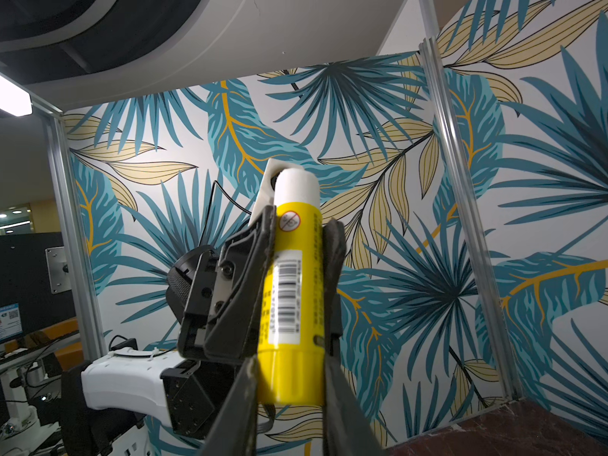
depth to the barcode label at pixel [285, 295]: 9.3 cm
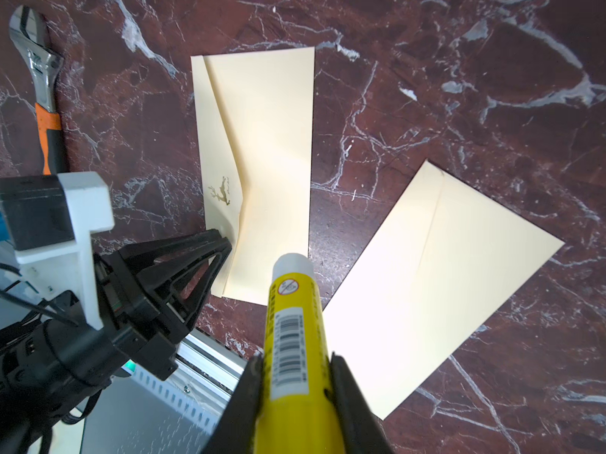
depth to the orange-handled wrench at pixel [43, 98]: 26.1 cm
